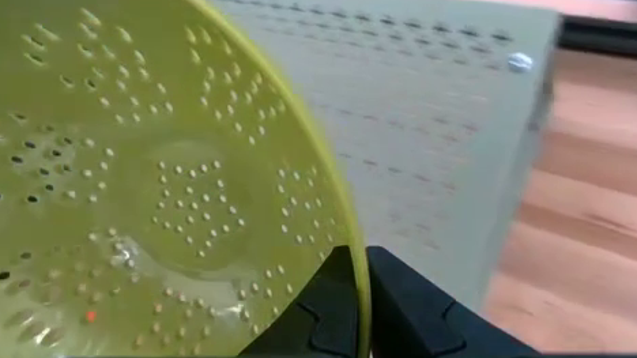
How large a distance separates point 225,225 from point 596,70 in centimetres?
31.6

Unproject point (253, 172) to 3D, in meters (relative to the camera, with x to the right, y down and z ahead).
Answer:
(-0.020, -0.002, 0.139)

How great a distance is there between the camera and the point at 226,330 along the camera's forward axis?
5.84 inches

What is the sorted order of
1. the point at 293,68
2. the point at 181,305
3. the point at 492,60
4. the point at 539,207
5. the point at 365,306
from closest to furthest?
the point at 365,306 < the point at 181,305 < the point at 492,60 < the point at 293,68 < the point at 539,207

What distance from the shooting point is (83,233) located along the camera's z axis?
155 mm

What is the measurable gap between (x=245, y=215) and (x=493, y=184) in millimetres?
130

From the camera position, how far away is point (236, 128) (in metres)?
0.132

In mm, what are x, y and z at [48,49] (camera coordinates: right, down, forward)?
(-75, -36, 123)

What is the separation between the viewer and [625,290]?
1.015 feet

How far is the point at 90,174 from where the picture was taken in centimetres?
15.0

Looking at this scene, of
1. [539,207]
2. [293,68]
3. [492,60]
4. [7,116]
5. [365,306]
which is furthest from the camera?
[539,207]

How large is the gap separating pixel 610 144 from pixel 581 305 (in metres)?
0.121

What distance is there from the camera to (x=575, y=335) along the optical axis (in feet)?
1.051

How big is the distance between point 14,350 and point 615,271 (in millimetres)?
357

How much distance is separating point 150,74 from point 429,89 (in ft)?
0.505

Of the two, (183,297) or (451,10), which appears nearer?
(183,297)

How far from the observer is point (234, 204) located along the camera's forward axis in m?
0.148

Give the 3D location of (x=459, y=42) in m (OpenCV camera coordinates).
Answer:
(0.074, -0.071, 0.231)

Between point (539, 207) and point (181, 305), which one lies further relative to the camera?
point (539, 207)

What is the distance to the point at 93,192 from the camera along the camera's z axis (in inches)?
6.01

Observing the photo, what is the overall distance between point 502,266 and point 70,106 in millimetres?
320

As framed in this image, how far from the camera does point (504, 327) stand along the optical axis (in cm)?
34.2

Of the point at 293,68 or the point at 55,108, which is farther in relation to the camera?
the point at 293,68
